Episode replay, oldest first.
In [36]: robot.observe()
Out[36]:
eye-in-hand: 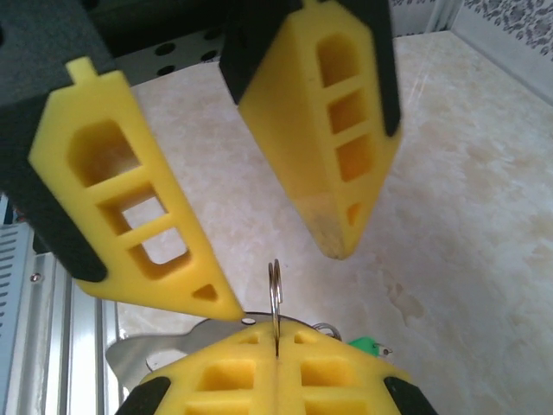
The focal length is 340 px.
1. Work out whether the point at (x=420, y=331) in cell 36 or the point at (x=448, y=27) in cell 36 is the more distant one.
point at (x=448, y=27) in cell 36
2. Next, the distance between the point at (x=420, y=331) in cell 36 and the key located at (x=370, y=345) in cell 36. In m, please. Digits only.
0.056
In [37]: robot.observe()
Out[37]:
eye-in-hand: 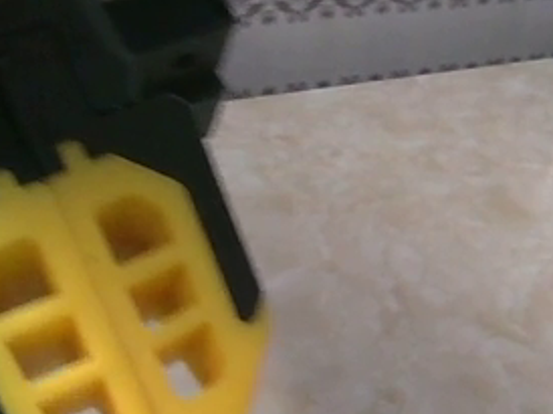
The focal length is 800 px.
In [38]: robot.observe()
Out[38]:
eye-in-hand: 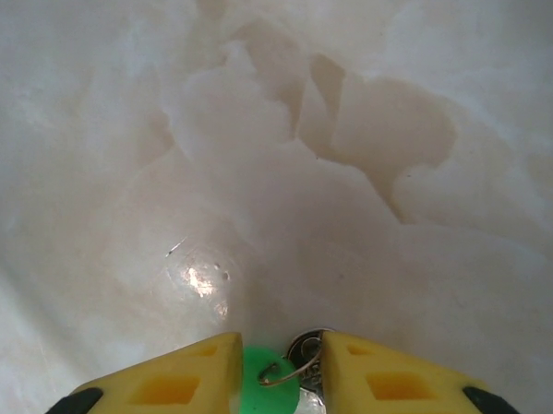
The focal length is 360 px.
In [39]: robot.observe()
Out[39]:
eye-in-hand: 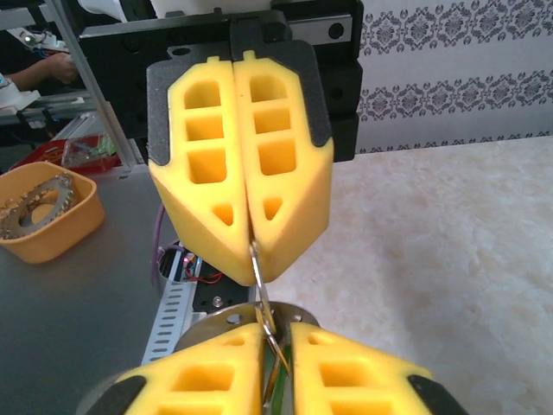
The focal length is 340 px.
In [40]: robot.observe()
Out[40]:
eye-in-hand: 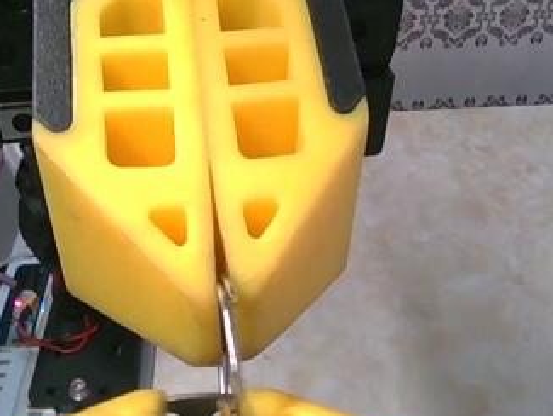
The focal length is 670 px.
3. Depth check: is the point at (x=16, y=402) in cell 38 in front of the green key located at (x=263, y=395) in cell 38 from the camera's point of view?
no
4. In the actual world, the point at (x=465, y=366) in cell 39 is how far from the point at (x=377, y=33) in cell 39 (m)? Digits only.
0.540
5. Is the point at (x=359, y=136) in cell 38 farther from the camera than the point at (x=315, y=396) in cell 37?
no
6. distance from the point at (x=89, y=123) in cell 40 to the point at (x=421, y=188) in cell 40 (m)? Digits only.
0.542
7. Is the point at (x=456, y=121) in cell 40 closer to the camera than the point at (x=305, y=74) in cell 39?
no
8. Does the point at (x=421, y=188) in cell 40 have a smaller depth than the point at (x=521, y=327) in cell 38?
no
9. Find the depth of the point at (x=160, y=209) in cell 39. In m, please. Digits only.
0.574
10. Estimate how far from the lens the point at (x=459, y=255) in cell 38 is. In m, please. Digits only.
0.086
